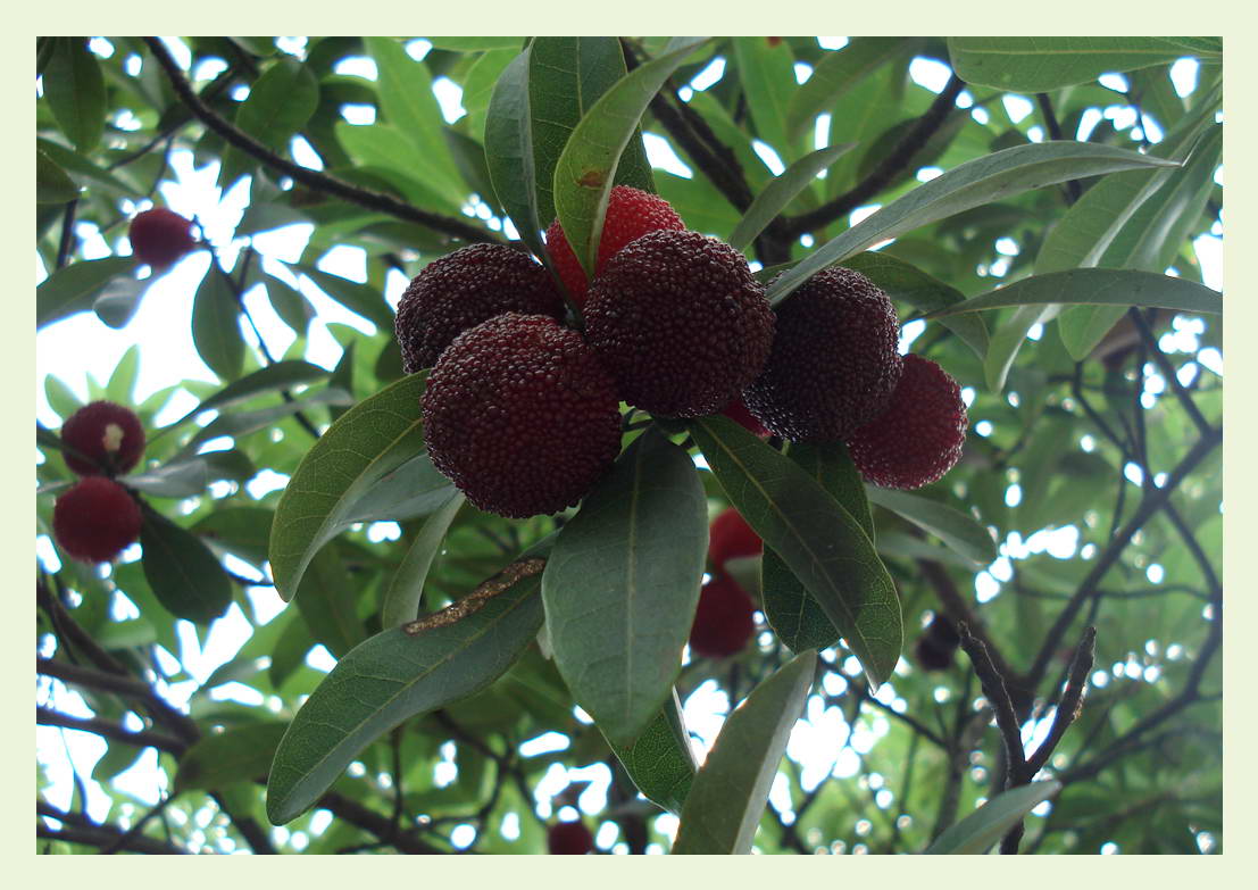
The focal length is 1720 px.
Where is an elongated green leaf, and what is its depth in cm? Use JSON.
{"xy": [967, 196], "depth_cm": 24.7}
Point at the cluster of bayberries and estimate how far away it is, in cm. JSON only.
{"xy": [657, 363], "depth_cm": 24.5}
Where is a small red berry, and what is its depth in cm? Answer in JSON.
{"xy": [96, 520], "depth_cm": 43.0}
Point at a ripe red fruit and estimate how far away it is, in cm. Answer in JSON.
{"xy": [522, 416], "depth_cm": 23.9}
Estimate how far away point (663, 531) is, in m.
0.237
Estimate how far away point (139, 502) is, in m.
0.449
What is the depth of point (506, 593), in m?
0.261
